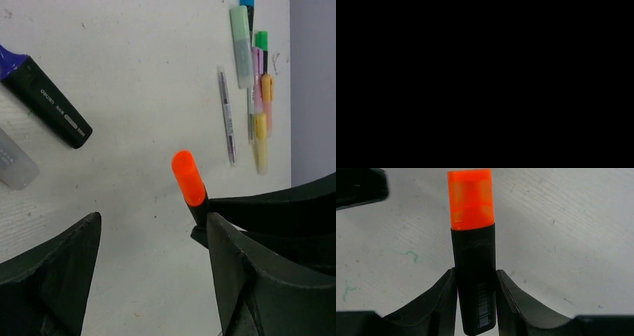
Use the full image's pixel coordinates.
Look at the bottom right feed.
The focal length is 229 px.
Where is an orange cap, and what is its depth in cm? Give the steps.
Pixel: (471, 200)
Endpoints: (469, 169), (473, 228)
Span in the image = sqrt((473 - 469)**2 + (228 - 169)**2) = 59 px
Physical span ~ 3.1 cm
Distance = focal length * physical span / span in the image = 229 * 3.1 / 59 = 12.0 cm
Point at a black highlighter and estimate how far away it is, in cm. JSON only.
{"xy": [474, 258], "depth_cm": 13.0}
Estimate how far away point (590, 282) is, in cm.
22.8
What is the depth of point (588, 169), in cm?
21.3
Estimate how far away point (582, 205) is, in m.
0.22
